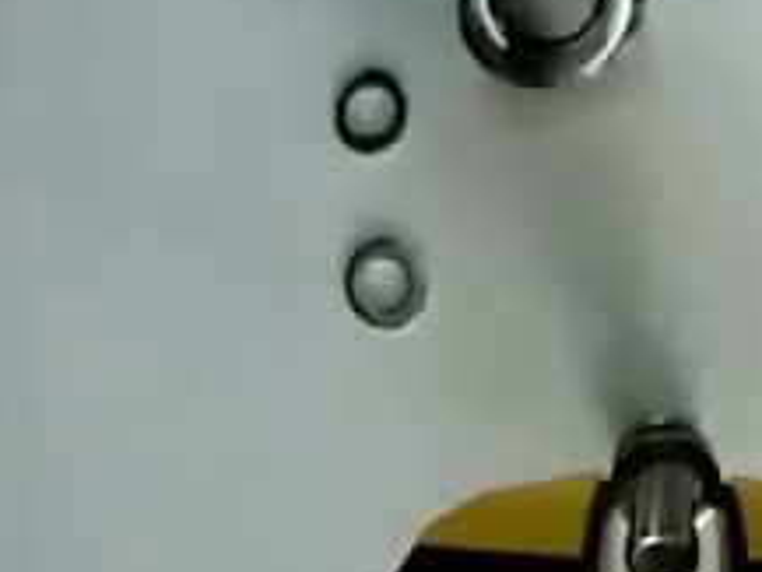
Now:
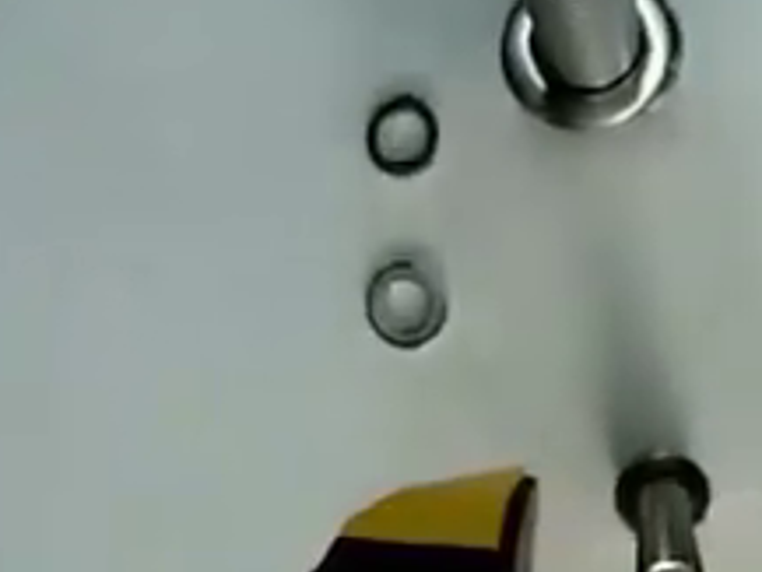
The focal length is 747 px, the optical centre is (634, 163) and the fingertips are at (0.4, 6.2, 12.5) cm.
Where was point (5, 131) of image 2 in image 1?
out of view
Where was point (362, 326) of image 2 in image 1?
[344, 311]
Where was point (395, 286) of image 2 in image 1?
[373, 265]
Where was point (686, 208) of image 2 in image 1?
[665, 161]
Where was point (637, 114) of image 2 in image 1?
[605, 63]
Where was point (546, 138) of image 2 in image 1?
[513, 99]
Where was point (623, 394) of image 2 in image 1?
[616, 361]
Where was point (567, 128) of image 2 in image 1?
[534, 86]
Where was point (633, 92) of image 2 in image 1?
[599, 42]
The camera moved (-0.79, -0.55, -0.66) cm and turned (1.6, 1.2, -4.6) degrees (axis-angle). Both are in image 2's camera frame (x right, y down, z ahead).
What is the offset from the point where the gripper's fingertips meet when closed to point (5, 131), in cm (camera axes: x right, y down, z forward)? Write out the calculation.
Match in image 1: out of view, so can't triangulate
Estimated depth ≈ 16.7 cm
Right of the camera ≈ -19.1 cm
Down from the camera ≈ -1.0 cm
Offset = (right, down, depth) − fingertips = (-19.1, -1.0, 16.7) − (0.4, 6.2, 12.5) = (-19.5, -7.2, 4.2) cm
Between the fingers? no
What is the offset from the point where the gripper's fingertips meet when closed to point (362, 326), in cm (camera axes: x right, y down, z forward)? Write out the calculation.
Match in image 1: (344, 311)
Lens distortion: significant, but it mostly cancels in the depth
Without the rotation = (344, 311) rotated by (-1.6, -1.2, 4.6) degrees = (312, 309)
Parallax in x = 312 − 362 = -50 px
Pixels from centre = 312 − 634 = -322 px
Depth = (focal length × move right − pixels from centre × move ahead) / parallax = (747 × (-0.79) − (-322) × (-0.66)) / (-50) = (-590.13 − 212.52) / (-50) = -802.65 / (-50) = 16.1 cm
Right of the camera ≈ -6.2 cm
Down from the camera ≈ 3.8 cm
Offset = (right, down, depth) − fingertips = (-6.2, 3.8, 16.1) − (0.4, 6.2, 12.5) = (-6.6, -2.4, 3.6) cm
Between the fingers? no
